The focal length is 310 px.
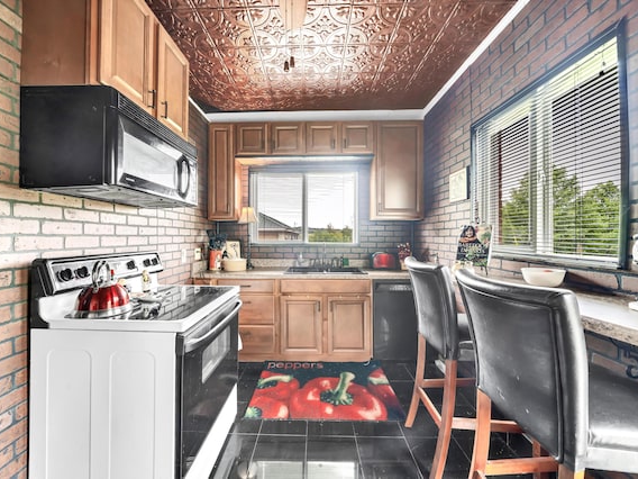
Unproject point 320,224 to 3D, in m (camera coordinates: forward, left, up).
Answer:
(3.56, -0.01, 0.17)

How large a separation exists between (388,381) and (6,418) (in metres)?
2.30

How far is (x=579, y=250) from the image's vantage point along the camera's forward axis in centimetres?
148

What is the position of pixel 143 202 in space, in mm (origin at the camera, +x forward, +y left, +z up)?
(1793, 1047, 217)

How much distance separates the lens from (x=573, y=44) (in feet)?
4.83

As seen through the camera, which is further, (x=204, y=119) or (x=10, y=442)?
(x=204, y=119)

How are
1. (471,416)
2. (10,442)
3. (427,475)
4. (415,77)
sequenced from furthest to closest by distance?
1. (415,77)
2. (471,416)
3. (427,475)
4. (10,442)

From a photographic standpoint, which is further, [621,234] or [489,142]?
[489,142]

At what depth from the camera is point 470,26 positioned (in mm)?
1925

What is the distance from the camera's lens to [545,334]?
0.84 meters

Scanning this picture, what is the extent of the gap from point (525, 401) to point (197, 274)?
101 inches

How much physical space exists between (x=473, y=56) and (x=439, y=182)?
3.34 ft

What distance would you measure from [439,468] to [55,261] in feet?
6.36

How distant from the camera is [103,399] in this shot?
117cm

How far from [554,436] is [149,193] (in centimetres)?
171

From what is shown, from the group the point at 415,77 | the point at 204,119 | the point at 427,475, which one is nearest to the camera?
the point at 427,475

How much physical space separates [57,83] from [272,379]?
2.32m

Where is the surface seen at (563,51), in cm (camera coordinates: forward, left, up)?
(153, -117, 90)

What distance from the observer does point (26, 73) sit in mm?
1181

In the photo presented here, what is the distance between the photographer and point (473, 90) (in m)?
2.31

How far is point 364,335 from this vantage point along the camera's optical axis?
2881 millimetres

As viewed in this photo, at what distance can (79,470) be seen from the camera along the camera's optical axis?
117 cm

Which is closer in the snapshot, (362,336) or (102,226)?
(102,226)
